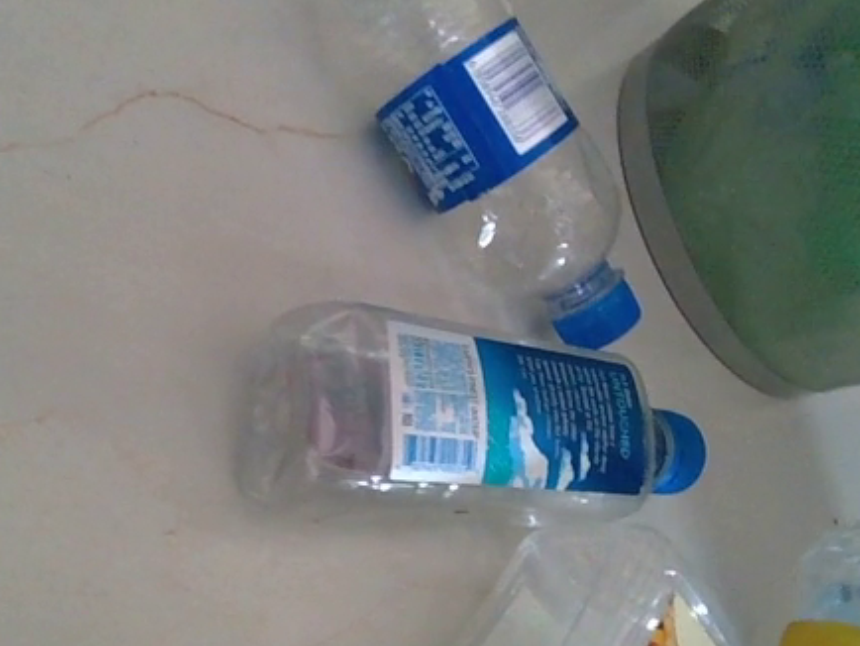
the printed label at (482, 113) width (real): 5.2 cm
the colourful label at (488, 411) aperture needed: 4.0 cm
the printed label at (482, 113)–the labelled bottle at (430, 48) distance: 2.6 cm
